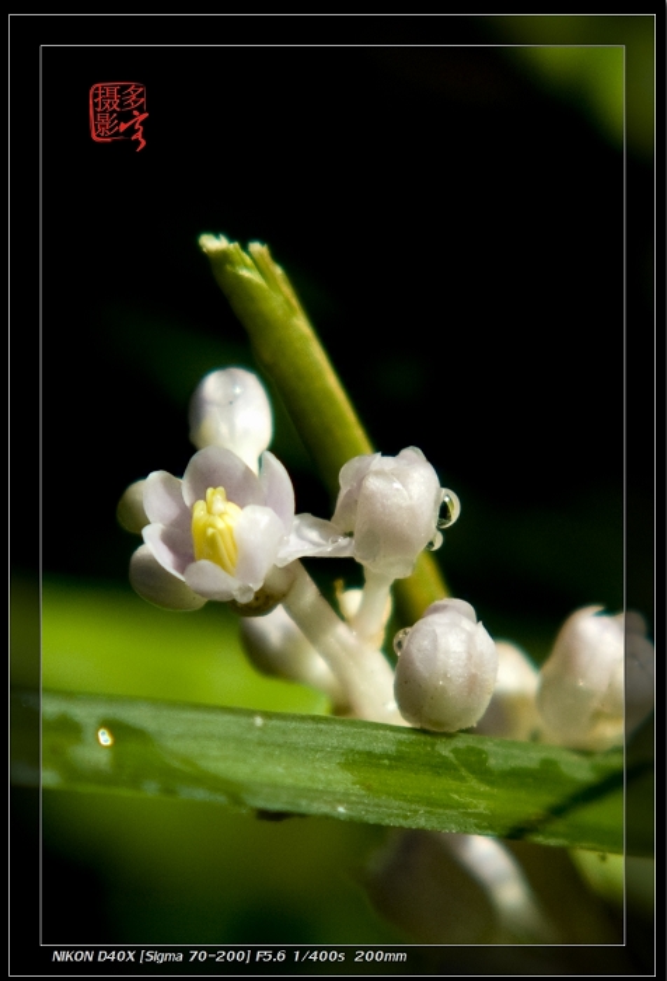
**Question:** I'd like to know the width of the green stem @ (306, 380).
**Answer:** 0.3 cm.

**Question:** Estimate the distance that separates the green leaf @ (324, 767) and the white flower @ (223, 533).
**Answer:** 1.1 cm.

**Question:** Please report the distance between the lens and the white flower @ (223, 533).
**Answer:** 7.4 cm.

